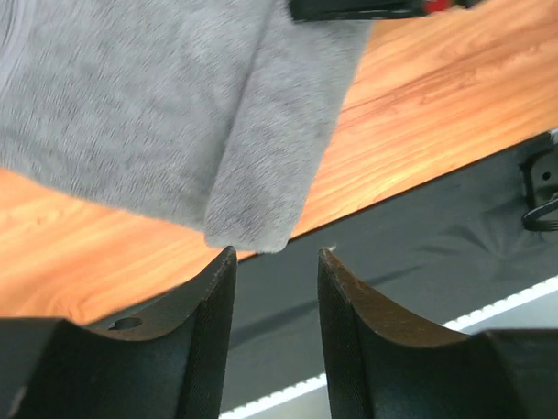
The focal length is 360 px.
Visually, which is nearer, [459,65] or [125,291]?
[459,65]

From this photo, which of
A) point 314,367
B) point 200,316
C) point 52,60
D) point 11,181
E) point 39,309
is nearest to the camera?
point 200,316

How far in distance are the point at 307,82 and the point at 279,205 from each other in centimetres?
6.8

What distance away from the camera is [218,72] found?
19.7 cm

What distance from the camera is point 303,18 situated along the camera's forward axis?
180 mm

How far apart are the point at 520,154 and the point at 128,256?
282 millimetres

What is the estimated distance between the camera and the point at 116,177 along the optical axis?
20.2cm

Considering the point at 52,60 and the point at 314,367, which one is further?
the point at 314,367

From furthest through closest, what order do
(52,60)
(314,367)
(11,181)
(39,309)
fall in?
(314,367) > (39,309) > (11,181) > (52,60)

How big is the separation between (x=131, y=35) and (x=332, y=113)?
114mm

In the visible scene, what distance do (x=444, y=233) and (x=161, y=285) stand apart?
208 millimetres

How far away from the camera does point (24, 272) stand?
0.24 meters

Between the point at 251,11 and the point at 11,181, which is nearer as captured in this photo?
the point at 251,11

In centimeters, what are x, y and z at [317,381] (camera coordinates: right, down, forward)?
(3.1, 13.9, 28.6)

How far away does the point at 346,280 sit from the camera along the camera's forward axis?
110mm

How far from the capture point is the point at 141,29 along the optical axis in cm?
18.6

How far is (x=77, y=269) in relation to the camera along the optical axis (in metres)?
0.24

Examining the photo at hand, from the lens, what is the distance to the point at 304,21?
18.3cm

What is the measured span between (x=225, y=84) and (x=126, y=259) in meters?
0.14

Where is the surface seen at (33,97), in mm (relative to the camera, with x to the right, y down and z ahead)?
(-129, -59, 186)

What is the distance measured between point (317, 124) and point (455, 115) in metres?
0.11

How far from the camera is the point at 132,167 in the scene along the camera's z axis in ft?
0.66

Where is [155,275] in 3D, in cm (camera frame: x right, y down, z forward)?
(-8.7, 4.6, 25.0)
